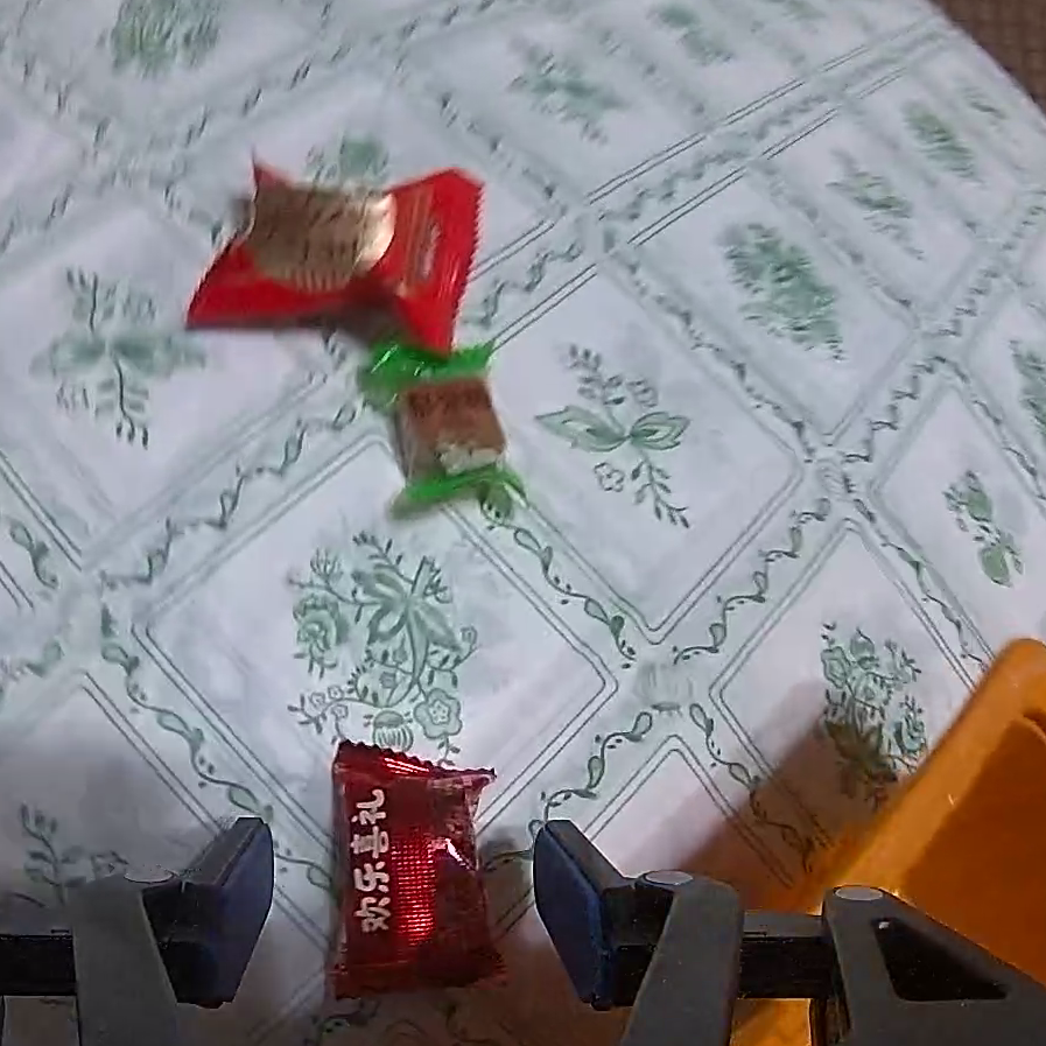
Suppose the picture is drawn on a screen starting at its bottom row. Which shows up first, the large red snack packet near x=339, y=248 or the green-wrapped candy near x=447, y=425?
1) the large red snack packet 2) the green-wrapped candy
2)
With y measured upward from the image's bottom edge, is the y of the large red snack packet near x=339, y=248 less than the y of the green-wrapped candy near x=447, y=425?
1) yes 2) no
2)
